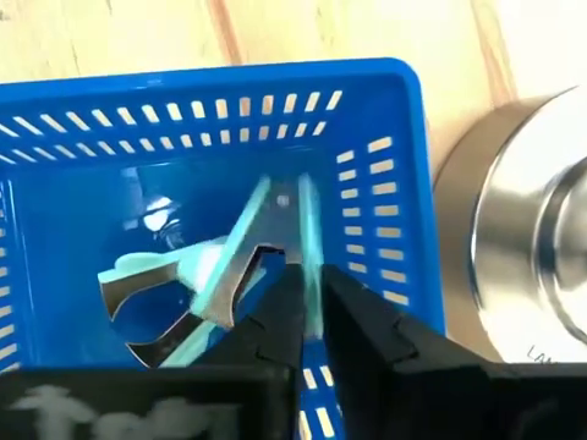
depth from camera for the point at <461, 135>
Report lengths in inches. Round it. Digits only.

7

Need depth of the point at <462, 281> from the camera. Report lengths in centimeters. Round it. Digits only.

15

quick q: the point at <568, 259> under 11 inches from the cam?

Yes

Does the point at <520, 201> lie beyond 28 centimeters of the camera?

No

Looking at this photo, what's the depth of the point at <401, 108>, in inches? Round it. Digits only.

5

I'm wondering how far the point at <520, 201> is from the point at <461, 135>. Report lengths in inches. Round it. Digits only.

2

